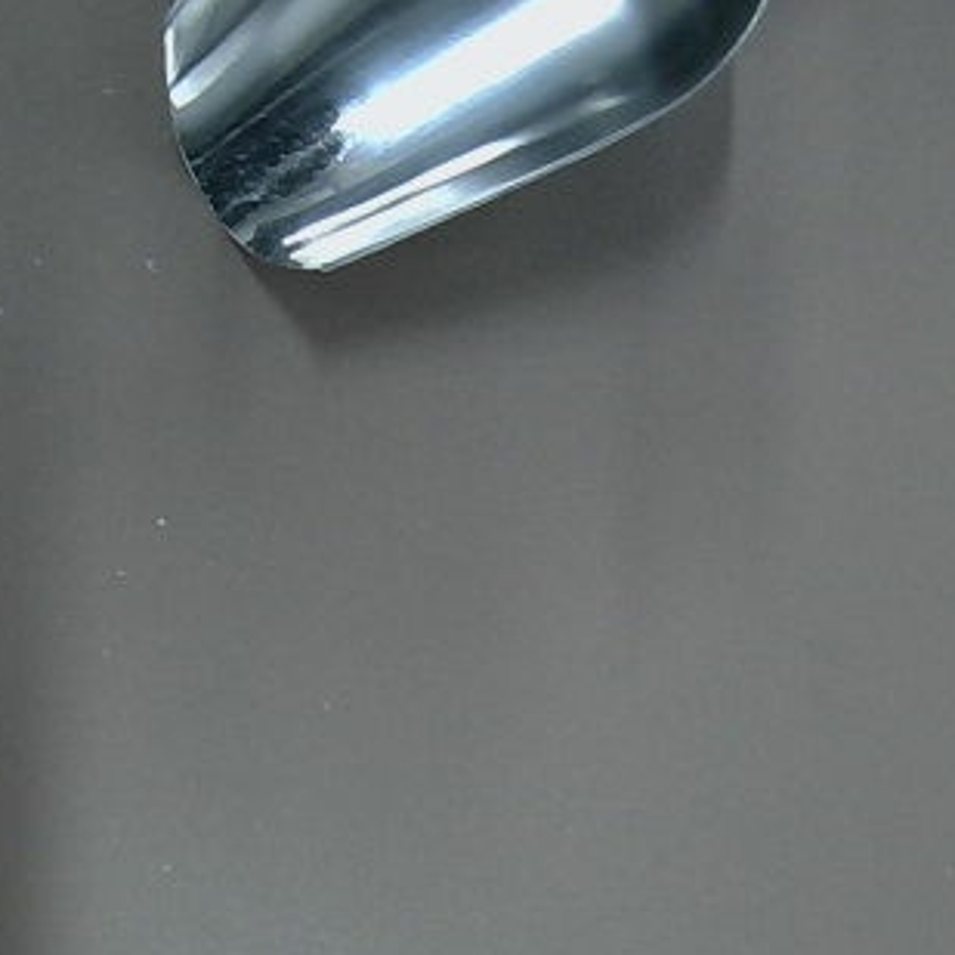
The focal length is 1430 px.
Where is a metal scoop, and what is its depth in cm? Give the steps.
Location: (443, 81)
Edge pixels: (168, 97), (690, 97)
Apparent span = 690 - 168 = 522 px
Real span: about 12.1 cm
Depth = focal length * real span / apparent span = 1430 * 12.1 / 522 = 33.1 cm
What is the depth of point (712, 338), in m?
0.36
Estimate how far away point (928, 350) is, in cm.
35.9
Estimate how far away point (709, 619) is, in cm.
36.2
